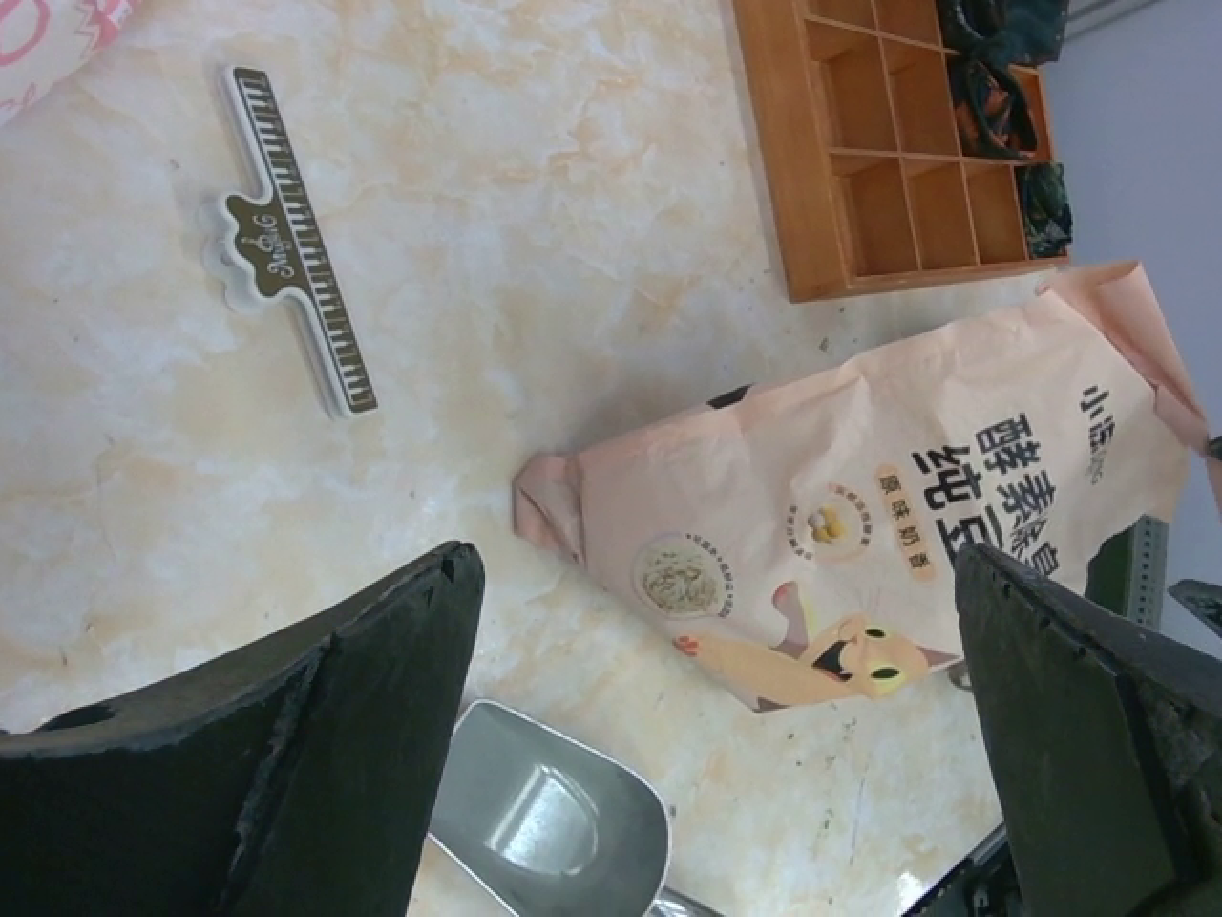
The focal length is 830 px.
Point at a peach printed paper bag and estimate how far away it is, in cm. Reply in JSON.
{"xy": [772, 516], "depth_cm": 35.3}
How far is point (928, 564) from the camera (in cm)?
34.2
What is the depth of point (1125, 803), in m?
0.09
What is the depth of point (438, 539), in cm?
38.2
